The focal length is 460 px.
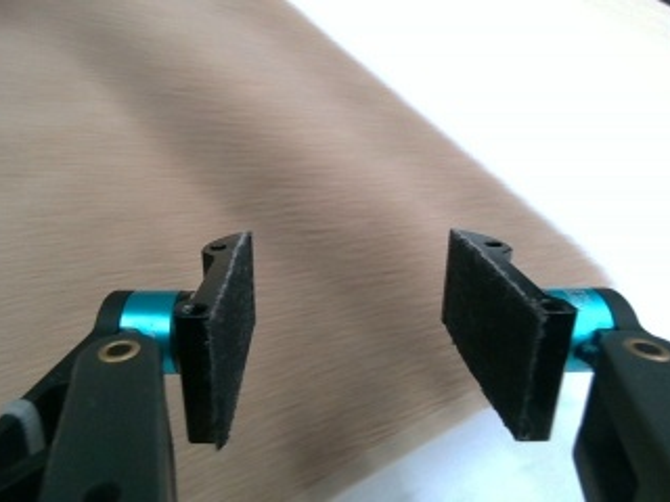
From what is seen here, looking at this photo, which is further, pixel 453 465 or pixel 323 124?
pixel 323 124

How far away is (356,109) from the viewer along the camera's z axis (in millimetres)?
233

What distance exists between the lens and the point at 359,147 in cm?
21.9

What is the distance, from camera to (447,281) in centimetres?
12.0

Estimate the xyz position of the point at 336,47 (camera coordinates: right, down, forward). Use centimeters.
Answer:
(0.0, -11.7, 26.1)

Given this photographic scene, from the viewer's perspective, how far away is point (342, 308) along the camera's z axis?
0.174 metres

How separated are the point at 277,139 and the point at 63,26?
0.173 m

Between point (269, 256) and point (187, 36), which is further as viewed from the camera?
point (187, 36)

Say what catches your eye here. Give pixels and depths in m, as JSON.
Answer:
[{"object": "towel", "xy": [70, 157], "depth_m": 0.212}]

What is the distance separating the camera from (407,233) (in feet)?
0.634

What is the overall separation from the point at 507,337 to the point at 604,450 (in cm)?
2.2

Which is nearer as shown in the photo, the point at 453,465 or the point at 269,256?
the point at 453,465

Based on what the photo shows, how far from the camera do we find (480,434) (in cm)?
15.2

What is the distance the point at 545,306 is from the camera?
0.076 metres

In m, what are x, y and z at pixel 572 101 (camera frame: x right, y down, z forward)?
(0.121, -0.077, 0.240)

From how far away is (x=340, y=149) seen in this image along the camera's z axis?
21.8cm

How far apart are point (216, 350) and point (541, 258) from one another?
0.154 m

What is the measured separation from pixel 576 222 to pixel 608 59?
12.1 centimetres
